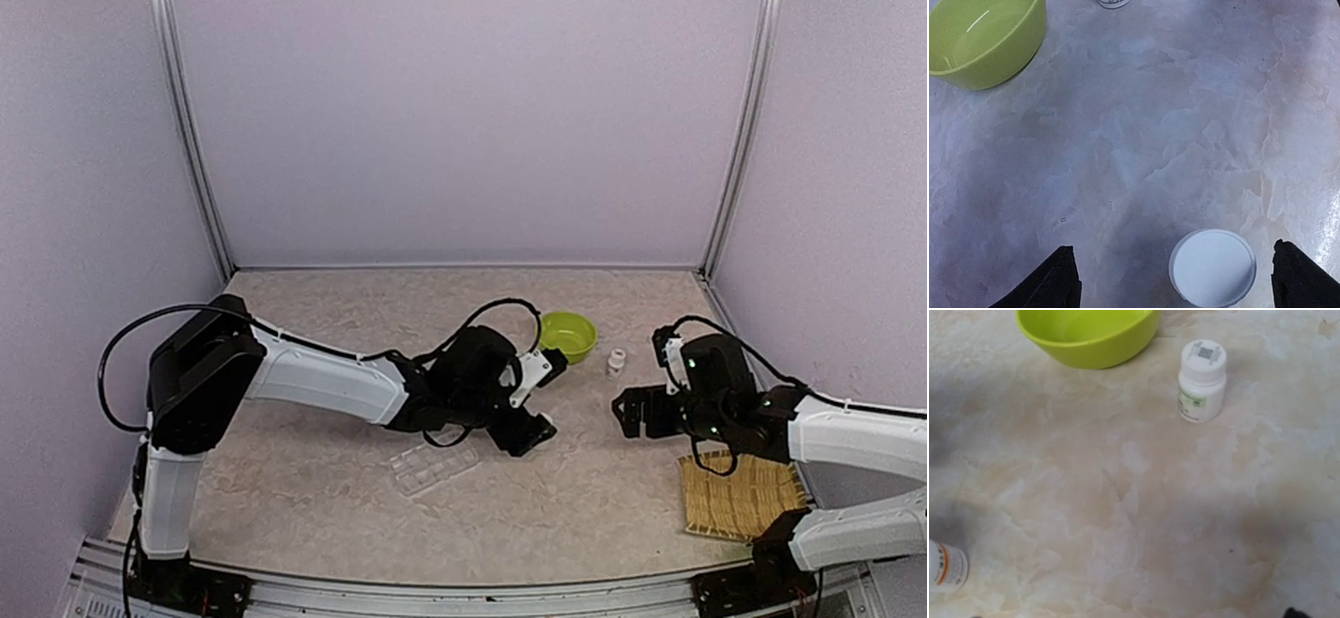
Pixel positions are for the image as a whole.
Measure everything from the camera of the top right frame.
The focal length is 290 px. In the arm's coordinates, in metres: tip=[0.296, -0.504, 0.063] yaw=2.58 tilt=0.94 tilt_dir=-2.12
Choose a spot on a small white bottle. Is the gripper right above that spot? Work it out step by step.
Small white bottle: pixel (1213, 268)
Going straight down, the gripper lands at: (1175, 260)
Offset right in the picture ≈ 0.012 m
Offset up in the picture ≈ -0.003 m
Picture right, in the arm's axes = (cos(yaw), sin(yaw)) = (cos(2.58), sin(2.58)) = (-0.846, 0.533)
Picture up, in the arm's axes = (-sin(yaw), cos(yaw)) = (-0.533, -0.846)
Move = offset right × picture right + offset up × picture up = 0.012 × (-0.846, 0.533) + (-0.003) × (-0.533, -0.846) = (-0.009, 0.009) m
New position = tip + move = (0.296, -0.504) + (-0.009, 0.009) = (0.287, -0.495) m
Distance to move = √((-0.009)² + 0.009²) = 0.013 m
Lined up (within 0.02 m)? 0.013 < 0.02, so yes
